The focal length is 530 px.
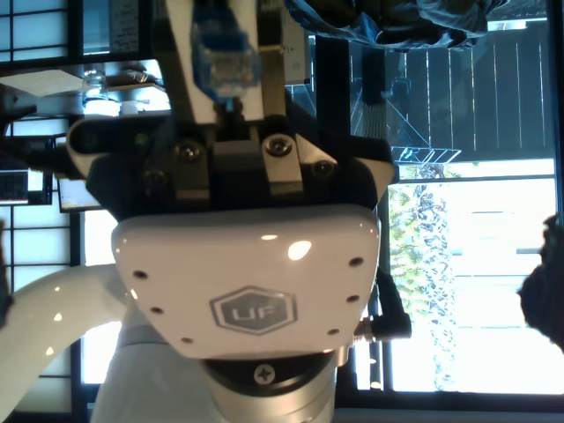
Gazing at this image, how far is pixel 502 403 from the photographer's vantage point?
9.640 ft

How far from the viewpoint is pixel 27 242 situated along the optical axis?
2.66 m

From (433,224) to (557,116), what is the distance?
86.4cm

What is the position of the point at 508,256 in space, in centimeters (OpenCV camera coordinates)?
(127.4, 23.3, 300.9)

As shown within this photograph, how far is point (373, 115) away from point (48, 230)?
1674 millimetres

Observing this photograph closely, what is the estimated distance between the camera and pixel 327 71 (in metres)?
2.42

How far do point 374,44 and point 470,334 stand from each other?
74.90 inches

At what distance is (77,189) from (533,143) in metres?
2.18

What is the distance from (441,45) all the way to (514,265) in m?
1.54

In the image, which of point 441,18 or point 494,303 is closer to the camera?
point 441,18

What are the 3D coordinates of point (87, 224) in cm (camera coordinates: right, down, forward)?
(-94.4, 4.6, 264.8)

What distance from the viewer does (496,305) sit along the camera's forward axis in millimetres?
3038

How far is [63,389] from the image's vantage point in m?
2.82

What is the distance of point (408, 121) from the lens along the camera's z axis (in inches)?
107.65

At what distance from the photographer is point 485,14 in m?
1.84

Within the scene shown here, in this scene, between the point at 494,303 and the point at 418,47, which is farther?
the point at 494,303

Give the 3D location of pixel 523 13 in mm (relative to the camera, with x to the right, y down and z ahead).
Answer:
(1182, -976, 2622)

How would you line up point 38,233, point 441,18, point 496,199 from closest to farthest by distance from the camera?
point 441,18, point 38,233, point 496,199

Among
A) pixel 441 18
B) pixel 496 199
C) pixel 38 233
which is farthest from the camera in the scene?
pixel 496 199

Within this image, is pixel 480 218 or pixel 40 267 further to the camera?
pixel 480 218

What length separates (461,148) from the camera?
2.74 metres

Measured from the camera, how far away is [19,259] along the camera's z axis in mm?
2678

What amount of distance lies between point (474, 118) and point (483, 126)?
0.06 metres
